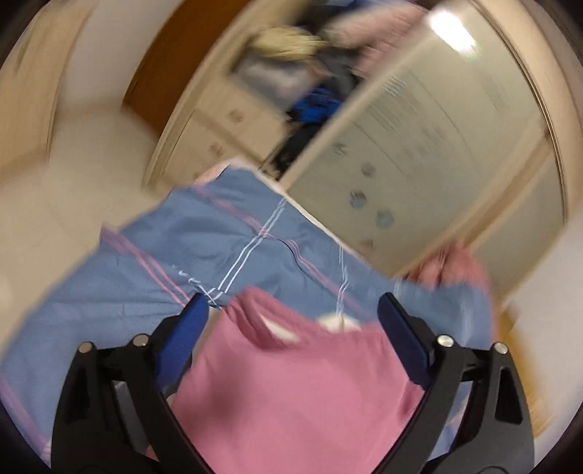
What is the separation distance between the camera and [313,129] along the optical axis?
2.758 feet

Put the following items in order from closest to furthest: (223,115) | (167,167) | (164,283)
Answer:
(164,283) → (223,115) → (167,167)

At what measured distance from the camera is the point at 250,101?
32.74 inches

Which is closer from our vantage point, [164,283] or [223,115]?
[164,283]

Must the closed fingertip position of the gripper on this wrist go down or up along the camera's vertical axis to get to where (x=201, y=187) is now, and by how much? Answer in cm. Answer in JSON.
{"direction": "up", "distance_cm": 15.3}

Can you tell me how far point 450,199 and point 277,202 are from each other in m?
0.825

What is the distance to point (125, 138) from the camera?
3.751 feet

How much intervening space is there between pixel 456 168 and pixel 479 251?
0.558 meters

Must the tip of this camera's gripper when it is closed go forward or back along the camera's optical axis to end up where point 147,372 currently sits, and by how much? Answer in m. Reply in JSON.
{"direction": "back", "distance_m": 0.082}

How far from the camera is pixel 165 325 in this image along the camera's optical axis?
3.02 inches

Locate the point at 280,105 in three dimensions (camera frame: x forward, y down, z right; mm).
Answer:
(851, -542, -51)

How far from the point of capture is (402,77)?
650 millimetres

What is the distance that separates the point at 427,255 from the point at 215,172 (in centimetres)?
108.1

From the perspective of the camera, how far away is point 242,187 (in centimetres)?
67.2

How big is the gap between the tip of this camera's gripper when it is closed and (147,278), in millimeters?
259

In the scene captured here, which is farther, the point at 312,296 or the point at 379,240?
the point at 379,240

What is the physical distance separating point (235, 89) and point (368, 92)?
1.819 ft

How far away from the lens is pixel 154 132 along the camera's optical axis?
4.392 feet

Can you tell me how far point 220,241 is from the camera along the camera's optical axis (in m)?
0.450

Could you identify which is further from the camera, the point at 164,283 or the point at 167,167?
the point at 167,167

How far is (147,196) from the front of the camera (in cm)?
103.1

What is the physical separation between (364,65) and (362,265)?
0.882 meters

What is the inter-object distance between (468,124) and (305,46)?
79.1 centimetres

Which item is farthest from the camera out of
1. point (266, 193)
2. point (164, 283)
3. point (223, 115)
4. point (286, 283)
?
point (223, 115)

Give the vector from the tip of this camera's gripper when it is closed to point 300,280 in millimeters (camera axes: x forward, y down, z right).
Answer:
(404, 81, 22)

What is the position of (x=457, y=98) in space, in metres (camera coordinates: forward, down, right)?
(0.637, -0.581, 0.714)

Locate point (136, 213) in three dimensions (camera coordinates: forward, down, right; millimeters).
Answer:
(920, -98, -774)
